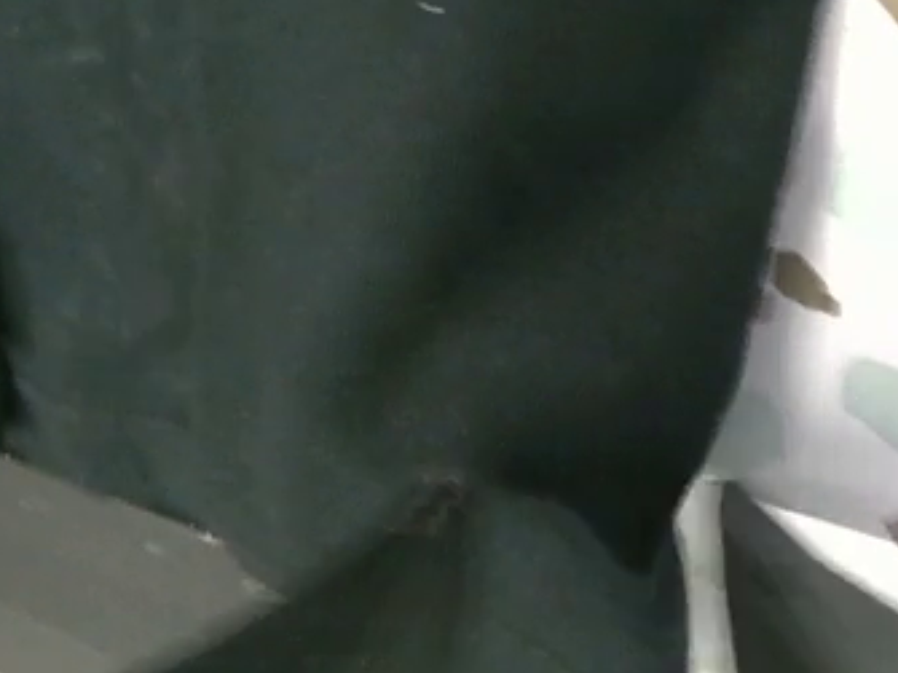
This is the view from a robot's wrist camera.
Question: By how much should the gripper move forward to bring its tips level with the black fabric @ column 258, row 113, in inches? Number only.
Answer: 1.6

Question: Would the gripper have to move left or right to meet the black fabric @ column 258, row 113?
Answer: left

